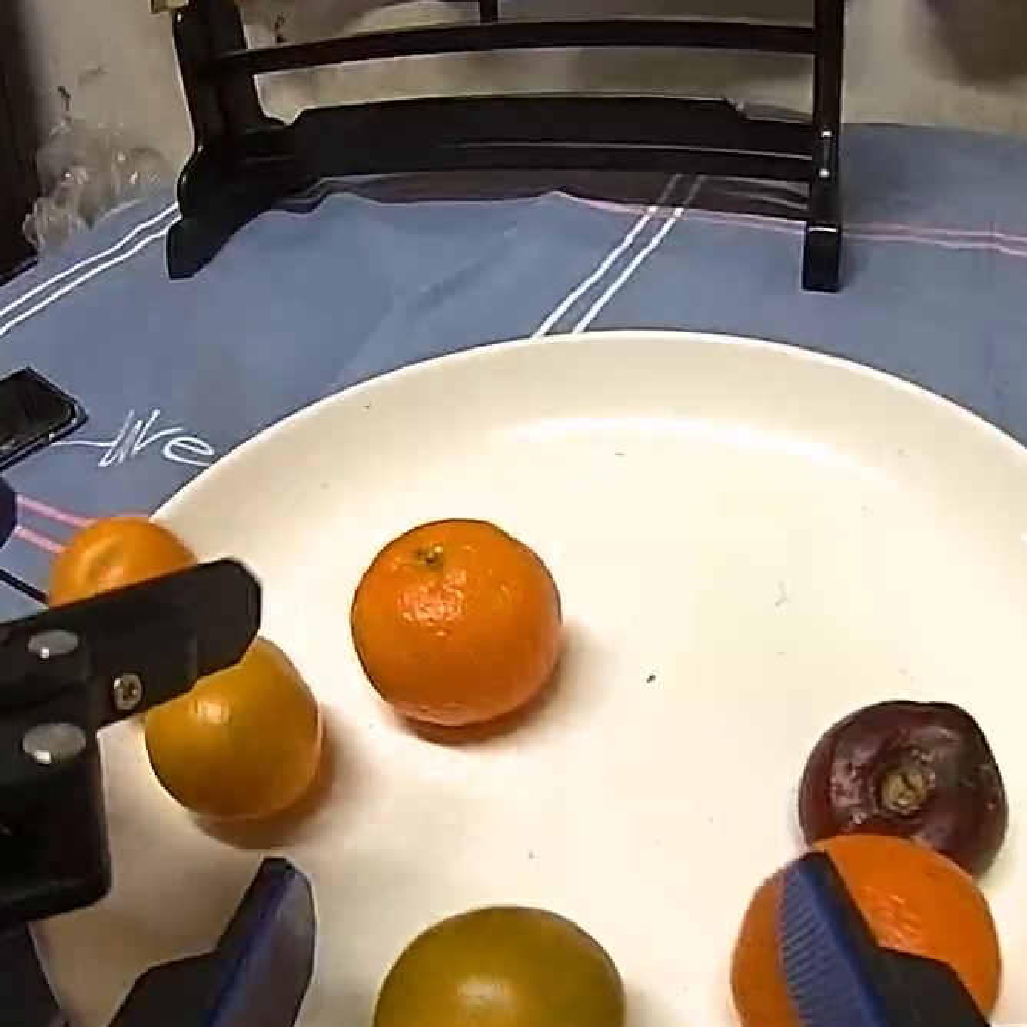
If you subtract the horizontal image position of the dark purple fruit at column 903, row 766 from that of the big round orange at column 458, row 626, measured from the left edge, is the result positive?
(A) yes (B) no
B
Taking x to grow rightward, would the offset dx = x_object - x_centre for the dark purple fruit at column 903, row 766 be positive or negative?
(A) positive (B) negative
A
